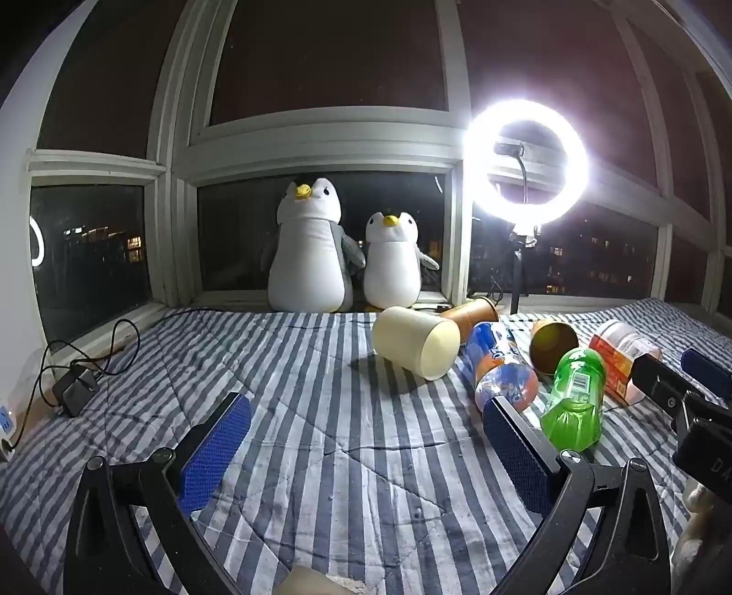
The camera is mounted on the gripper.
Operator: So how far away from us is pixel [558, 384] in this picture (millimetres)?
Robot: ~227 millimetres
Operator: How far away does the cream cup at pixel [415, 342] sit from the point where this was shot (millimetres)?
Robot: ~310 millimetres
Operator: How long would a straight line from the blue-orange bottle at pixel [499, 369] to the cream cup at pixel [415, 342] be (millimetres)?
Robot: ~100 millimetres
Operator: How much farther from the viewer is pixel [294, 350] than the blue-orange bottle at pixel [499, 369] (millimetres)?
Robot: ~158 millimetres
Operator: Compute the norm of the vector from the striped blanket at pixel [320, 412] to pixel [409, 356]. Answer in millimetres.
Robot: ~117 millimetres
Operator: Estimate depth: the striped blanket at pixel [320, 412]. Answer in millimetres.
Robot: ~270 millimetres
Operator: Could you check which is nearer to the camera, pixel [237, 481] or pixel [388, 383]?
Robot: pixel [237, 481]
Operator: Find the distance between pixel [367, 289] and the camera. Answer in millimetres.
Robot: ~584 millimetres
